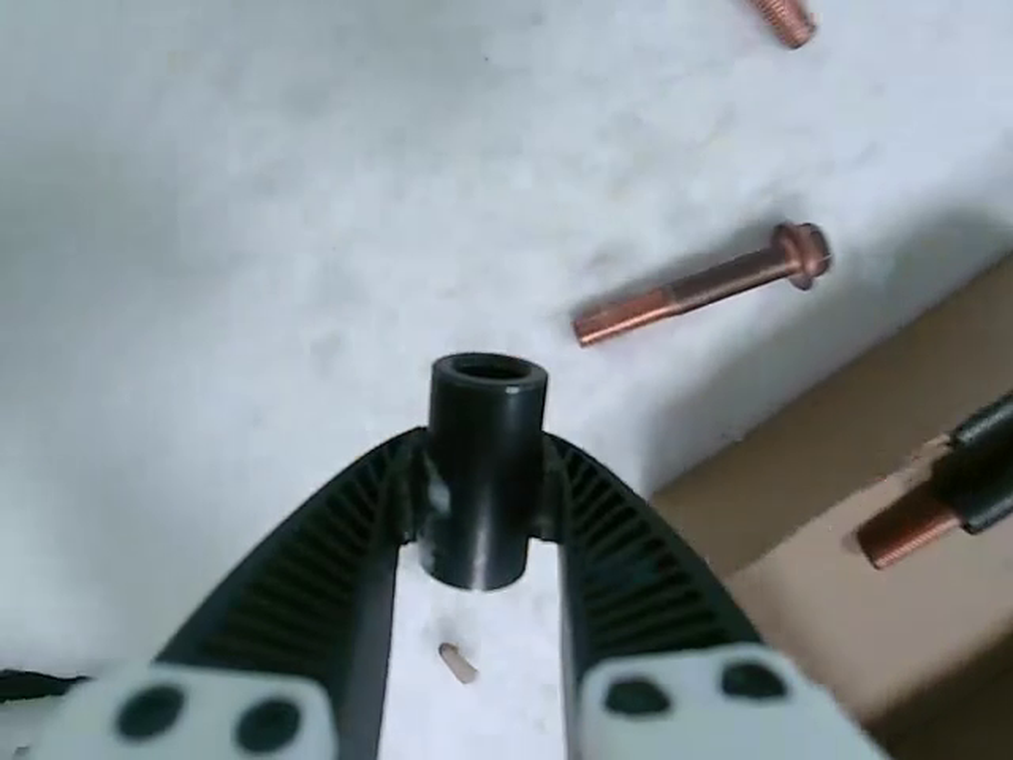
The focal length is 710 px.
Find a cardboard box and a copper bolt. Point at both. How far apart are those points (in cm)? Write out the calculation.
Cardboard box: at (909, 642), depth ≈ 23.4 cm
Copper bolt: at (796, 254), depth ≈ 19.5 cm
Gap in the image plane ≈ 13.1 cm
Depth gap = 23.4 − 19.5 = 3.9 cm
Straight-line distance = √(gap in the image plane² + depth gap²) = √(13.1² + 3.9²) = 13.7 cm
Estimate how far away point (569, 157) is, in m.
0.19
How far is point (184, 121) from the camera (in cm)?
18.4
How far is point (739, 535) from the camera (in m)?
0.21
